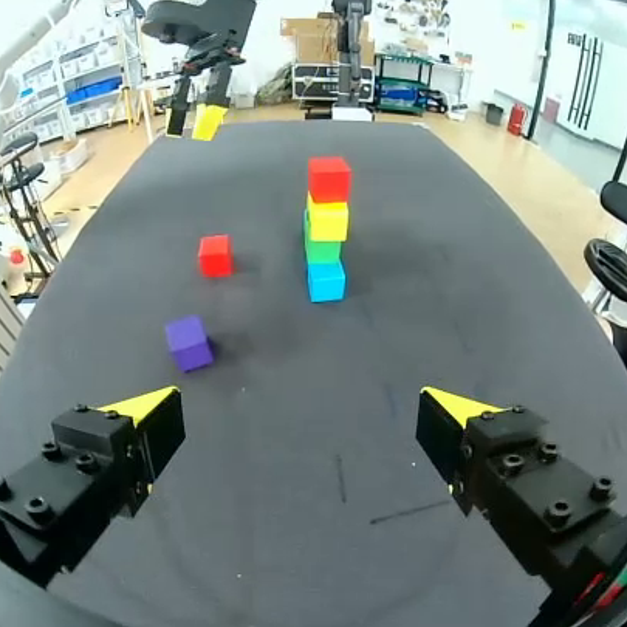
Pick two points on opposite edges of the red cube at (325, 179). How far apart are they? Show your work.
Physical span ~ 3.4 cm
Edge pixels: (308, 179), (350, 179)
Span in pixels = 350 - 308 = 42 px
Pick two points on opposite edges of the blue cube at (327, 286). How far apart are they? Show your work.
Physical span ~ 3.5 cm
Edge pixels: (326, 264), (328, 301)
Span in pixels = sqrt((328 - 326)**2 + (301 - 264)**2) = 37 px
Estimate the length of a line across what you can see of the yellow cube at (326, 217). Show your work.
Physical span ~ 3.2 cm
Edge pixels: (308, 217), (347, 217)
Span in pixels = 347 - 308 = 39 px
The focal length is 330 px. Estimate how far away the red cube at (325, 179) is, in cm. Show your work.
Depth = focal length * physical span / span in pixels = 330 * 3.4 / 42 = 26.7 cm
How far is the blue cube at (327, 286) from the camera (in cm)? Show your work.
Depth = focal length * physical span / span in pixels = 330 * 3.5 / 37 = 31.2 cm
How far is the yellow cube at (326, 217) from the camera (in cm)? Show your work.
Depth = focal length * physical span / span in pixels = 330 * 3.2 / 39 = 27.1 cm
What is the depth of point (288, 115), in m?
3.273
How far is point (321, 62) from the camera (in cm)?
314.3
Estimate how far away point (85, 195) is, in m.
2.119
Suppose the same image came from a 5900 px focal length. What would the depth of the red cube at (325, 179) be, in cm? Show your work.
Depth = focal length * physical span / span in pixels = 5900 * 3.4 / 42 = 477.6 cm
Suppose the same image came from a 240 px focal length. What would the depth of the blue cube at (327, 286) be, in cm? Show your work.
Depth = focal length * physical span / span in pixels = 240 * 3.5 / 37 = 22.7 cm
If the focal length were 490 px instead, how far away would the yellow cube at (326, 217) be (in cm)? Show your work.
Depth = focal length * physical span / span in pixels = 490 * 3.2 / 39 = 40.2 cm
